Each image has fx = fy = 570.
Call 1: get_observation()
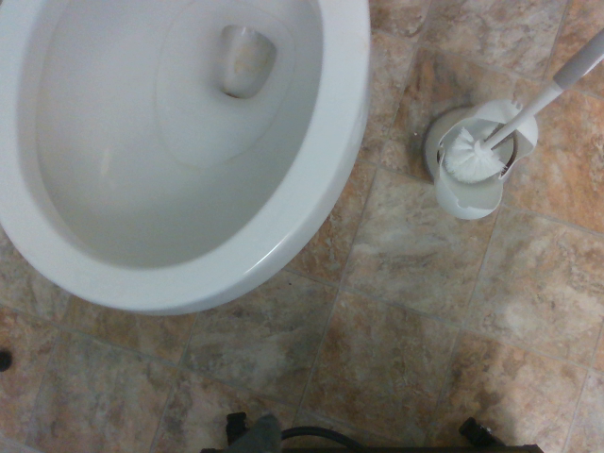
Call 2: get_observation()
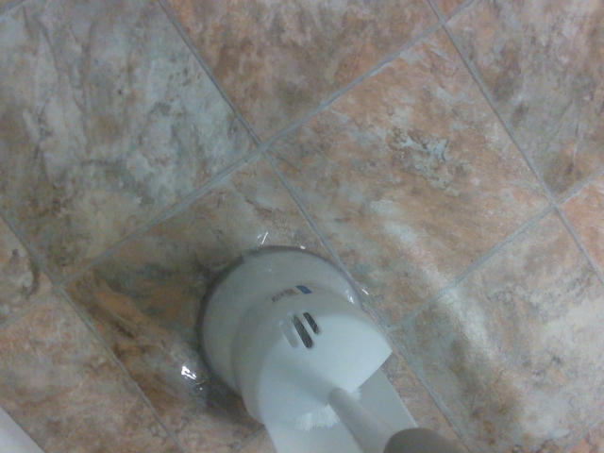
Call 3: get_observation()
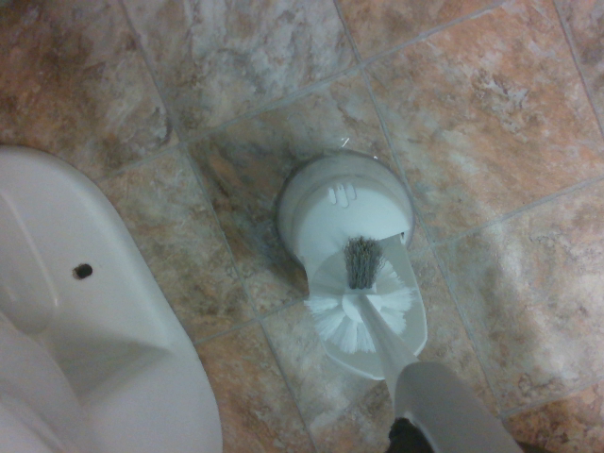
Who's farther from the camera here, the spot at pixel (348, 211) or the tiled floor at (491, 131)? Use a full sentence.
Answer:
Comparing how far the spot at pixel (348, 211) and the tiled floor at (491, 131) are from the camera, the farther is the tiled floor at (491, 131).
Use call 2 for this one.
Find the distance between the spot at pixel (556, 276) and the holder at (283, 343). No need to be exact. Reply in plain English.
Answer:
Straight-line distance, the spot at pixel (556, 276) to the holder at (283, 343): 328 mm.
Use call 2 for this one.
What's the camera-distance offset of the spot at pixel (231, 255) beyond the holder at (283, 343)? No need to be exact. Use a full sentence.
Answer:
Subtracting the depth of the holder at (283, 343) from that of the spot at pixel (231, 255) gives 158 mm.
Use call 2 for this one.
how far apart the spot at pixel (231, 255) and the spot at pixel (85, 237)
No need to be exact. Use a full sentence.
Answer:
The distance of the spot at pixel (231, 255) from the spot at pixel (85, 237) is about 117 mm.
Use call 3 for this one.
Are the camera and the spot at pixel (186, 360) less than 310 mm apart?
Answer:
Nope.
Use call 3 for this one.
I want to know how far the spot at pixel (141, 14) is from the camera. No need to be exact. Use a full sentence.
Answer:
The estimated depth of the spot at pixel (141, 14) from the camera is 579 mm.
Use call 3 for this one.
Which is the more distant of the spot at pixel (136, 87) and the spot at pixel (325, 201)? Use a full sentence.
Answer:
Of the spot at pixel (136, 87) and the spot at pixel (325, 201), the more remote from the camera is the spot at pixel (136, 87).
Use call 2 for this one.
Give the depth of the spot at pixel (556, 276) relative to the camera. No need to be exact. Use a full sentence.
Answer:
The estimated depth of the spot at pixel (556, 276) from the camera is 540 mm.
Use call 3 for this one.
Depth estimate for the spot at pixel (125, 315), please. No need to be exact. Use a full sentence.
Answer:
The camera's distance to the spot at pixel (125, 315) comes out to 592 mm.
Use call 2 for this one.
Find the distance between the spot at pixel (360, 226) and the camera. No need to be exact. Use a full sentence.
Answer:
The depth of the spot at pixel (360, 226) is 503 mm.
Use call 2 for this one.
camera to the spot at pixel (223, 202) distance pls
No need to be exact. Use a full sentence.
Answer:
Seen from the camera, the spot at pixel (223, 202) lies at a depth of 480 mm.
